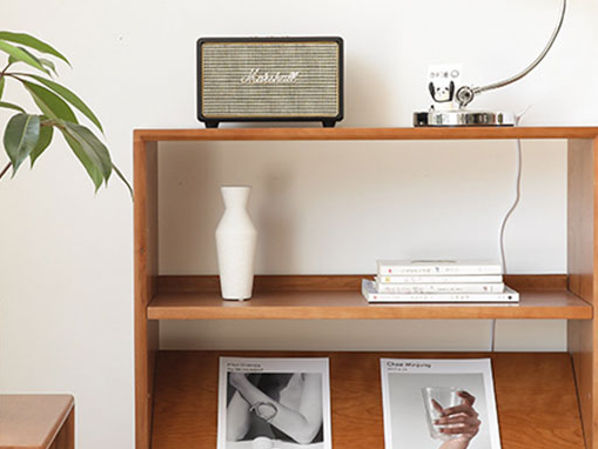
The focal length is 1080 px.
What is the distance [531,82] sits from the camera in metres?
2.73

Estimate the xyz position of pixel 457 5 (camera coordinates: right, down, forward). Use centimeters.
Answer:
(39, -54, 273)

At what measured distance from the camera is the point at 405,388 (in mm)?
2630

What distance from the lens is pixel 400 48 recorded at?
2.73 meters

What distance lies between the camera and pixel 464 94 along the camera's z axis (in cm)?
253

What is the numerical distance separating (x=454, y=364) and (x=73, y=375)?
963mm

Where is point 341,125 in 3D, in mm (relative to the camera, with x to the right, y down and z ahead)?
(106, -250, 2731)

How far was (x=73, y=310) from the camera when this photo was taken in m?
2.72

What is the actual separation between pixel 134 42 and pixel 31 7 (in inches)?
10.9

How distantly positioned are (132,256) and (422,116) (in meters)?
0.82

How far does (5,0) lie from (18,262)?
67 cm

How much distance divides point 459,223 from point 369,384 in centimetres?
47

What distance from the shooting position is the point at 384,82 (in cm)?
273

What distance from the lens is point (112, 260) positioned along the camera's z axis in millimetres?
2725

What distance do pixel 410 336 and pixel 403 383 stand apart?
0.51 ft

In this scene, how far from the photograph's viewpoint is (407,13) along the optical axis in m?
2.73

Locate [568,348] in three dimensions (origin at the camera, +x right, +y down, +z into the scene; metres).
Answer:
(0.67, 0.31, 2.74)

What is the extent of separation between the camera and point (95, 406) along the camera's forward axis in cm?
273
